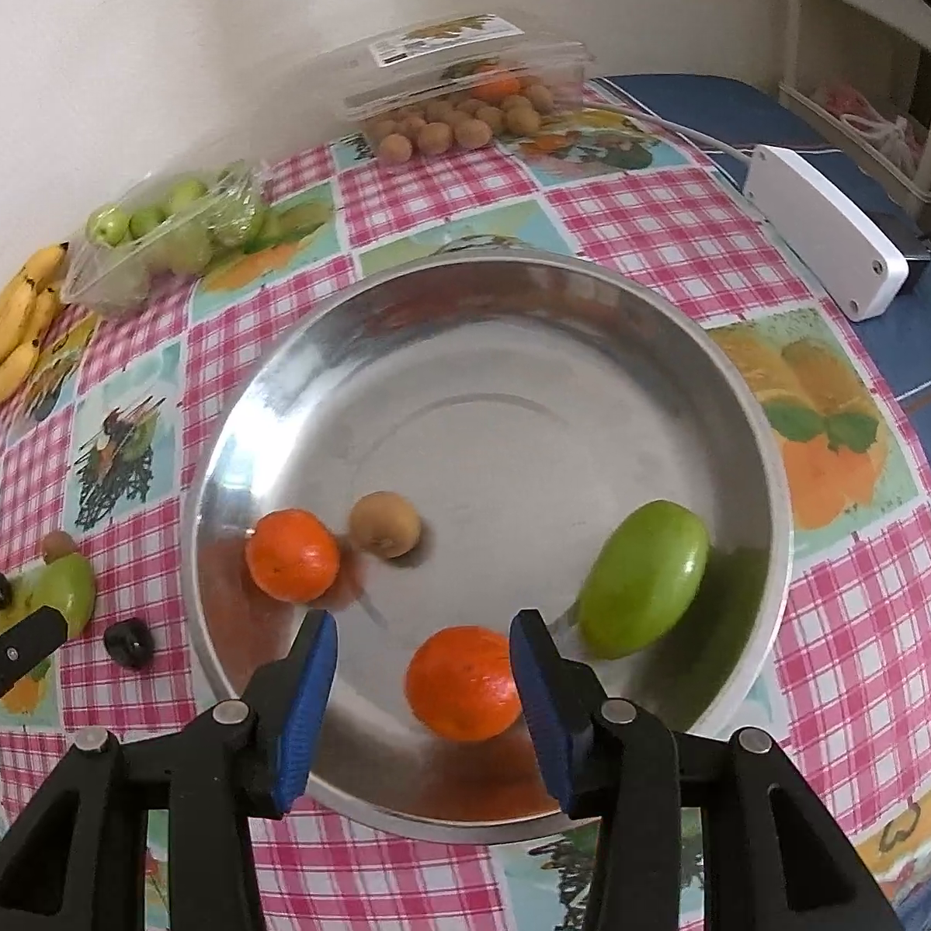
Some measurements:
From the camera's view, the space between the small brown fruit @ (384, 525) and the green fruit @ (647, 571) lies on which side of the green fruit @ (647, 571), right or left? Format: JSON Answer: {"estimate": "left"}
Numbering the items starting from the image's right edge, which gets number 1, the small brown fruit @ (384, 525) or the green fruit @ (647, 571)? Format: JSON Answer: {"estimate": "the green fruit"}
